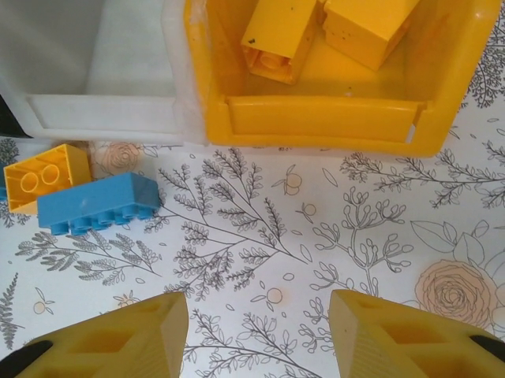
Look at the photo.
Scanning this image left to right, as in English, would you reach the loose blue brick at <99, 203> after or before the centre? before
Which side of the photo is the loose blue brick at <99, 203> on, left or right? left
